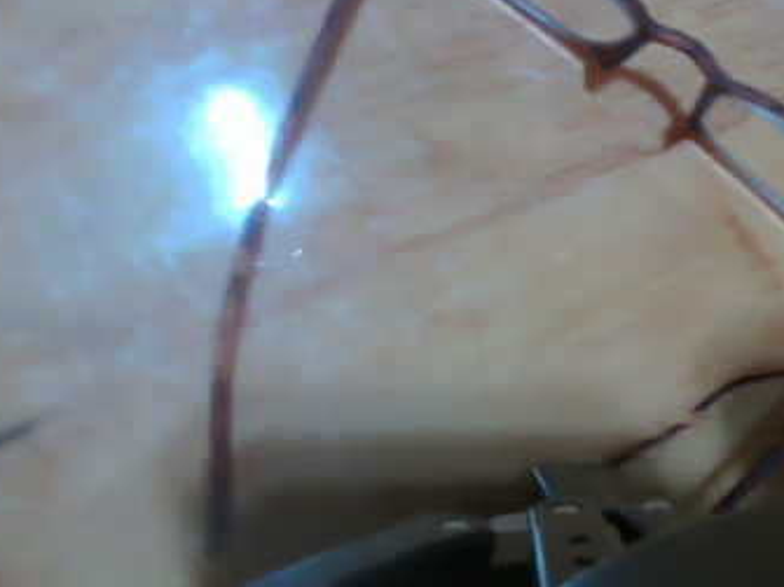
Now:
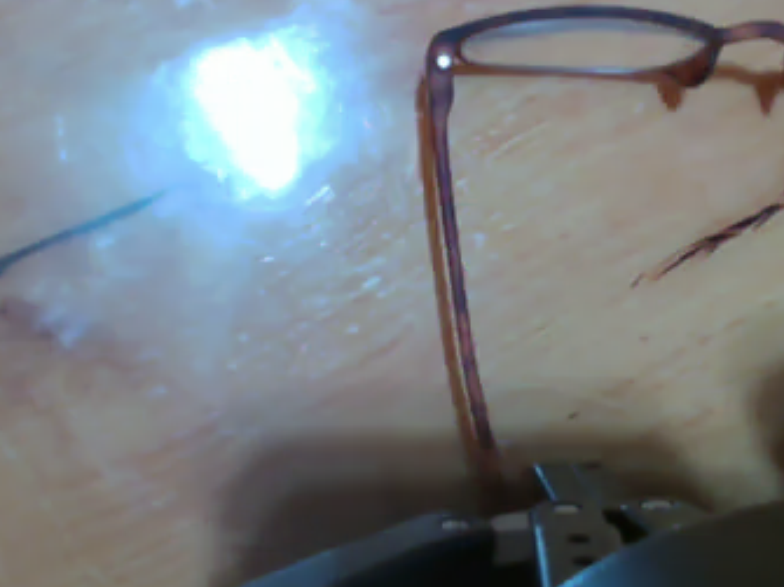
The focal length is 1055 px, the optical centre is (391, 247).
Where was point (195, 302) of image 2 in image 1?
[76, 534]
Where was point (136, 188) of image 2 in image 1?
[18, 412]
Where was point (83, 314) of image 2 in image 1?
out of view
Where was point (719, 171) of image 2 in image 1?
[625, 391]
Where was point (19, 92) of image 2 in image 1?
out of view
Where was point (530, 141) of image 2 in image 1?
[432, 361]
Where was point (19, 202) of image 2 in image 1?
out of view
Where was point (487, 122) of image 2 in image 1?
[389, 341]
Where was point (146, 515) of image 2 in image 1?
out of view
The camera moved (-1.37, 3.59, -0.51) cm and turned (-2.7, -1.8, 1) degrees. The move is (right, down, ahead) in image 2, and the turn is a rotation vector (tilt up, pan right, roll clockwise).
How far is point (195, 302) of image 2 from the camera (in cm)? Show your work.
Same point in image 1: (76, 534)
Lens distortion: small
Without the rotation = (76, 534) rotated by (2.7, 1.8, -1) degrees = (120, 484)
Parallax in y = 484 - 302 = 182 px
Pixels from centre = 484 - 247 = 237 px
Depth = (focal length * move down - pixels from centre * move ahead) / parallax = (1055 * 3.59 - 237 * (-0.51)) / 182 = (3787.45 - (-120.87)) / 182 = 3908.32 / 182 = 21.5 cm
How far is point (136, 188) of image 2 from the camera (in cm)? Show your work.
Same point in image 1: (18, 412)
Lens distortion: small
Without the rotation = (18, 412) rotated by (2.7, 1.8, -1) degrees = (60, 366)
Parallax in y = 366 - 188 = 178 px
Pixels from centre = 366 - 247 = 119 px
Depth = (focal length * move down - pixels from centre * move ahead) / parallax = (1055 * 3.59 - 119 * (-0.51)) / 178 = (3787.45 - (-60.69)) / 178 = 3848.14 / 178 = 21.6 cm
